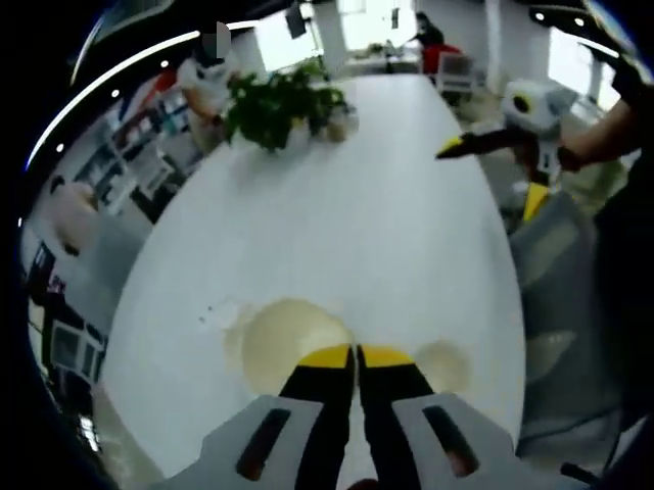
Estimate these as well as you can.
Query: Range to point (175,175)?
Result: 1853 millimeters.
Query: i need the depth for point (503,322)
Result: 274 millimeters.
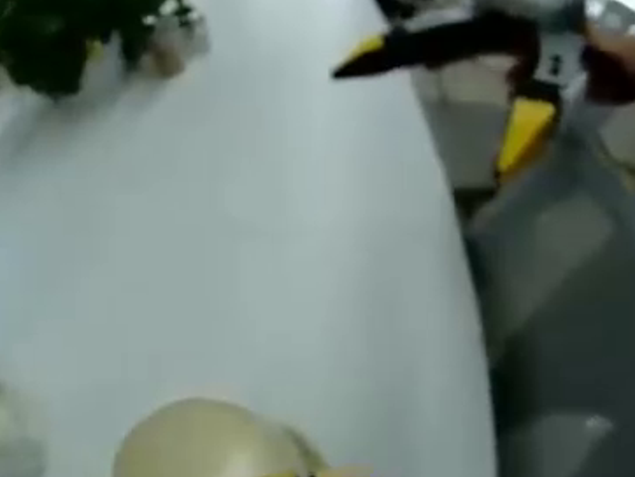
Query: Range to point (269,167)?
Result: 436 millimeters.
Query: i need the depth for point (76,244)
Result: 373 millimeters.
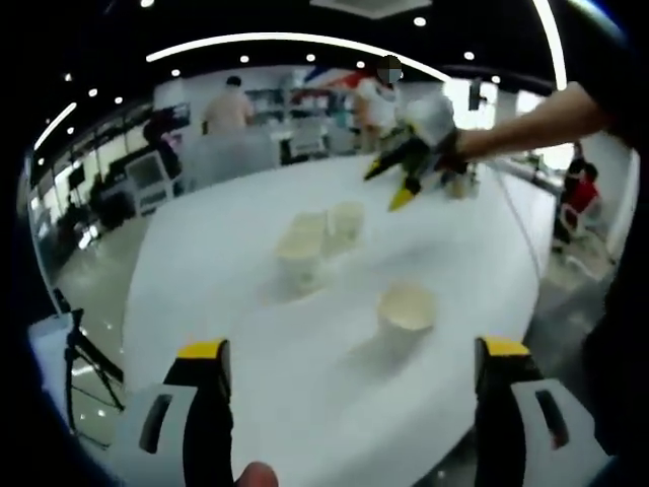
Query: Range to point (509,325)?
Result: 293 millimeters.
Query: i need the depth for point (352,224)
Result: 444 millimeters.
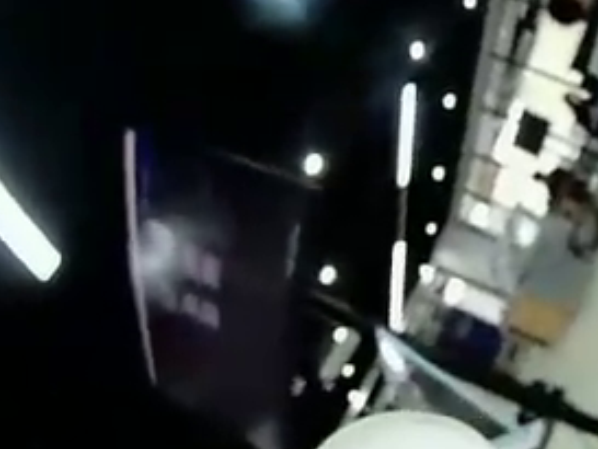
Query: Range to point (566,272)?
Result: 4834 millimeters.
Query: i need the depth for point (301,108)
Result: 3757 millimeters.
